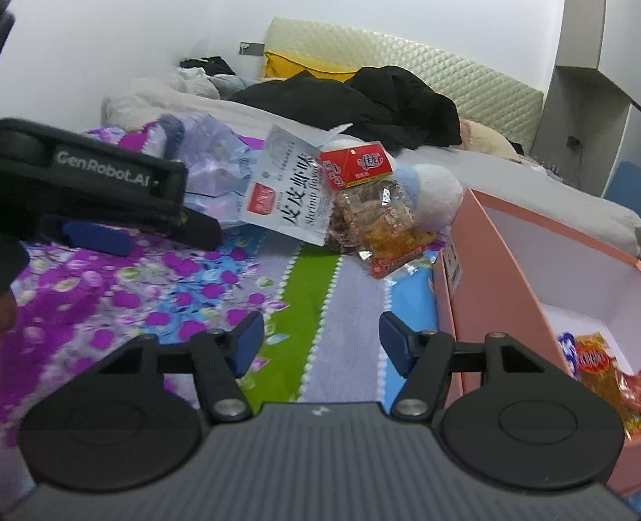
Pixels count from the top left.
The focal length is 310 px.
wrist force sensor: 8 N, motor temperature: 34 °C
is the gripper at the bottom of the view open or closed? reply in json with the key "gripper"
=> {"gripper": "open"}
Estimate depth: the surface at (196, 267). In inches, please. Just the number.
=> 11.8
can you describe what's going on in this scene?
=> a gripper is reaching over a bed with a colourful patterned cover, where some packaged items and a fluffy white thing are lying. an open pink box with more packets inside sits on the right. dark clothing or fabric is piled further back, near a pale headboard.
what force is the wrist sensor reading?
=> the wrist force sensor is reading 8 N.
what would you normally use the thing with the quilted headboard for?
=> it's a bed, so it's normally used for sleeping or resting.
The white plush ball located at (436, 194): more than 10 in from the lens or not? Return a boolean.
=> true
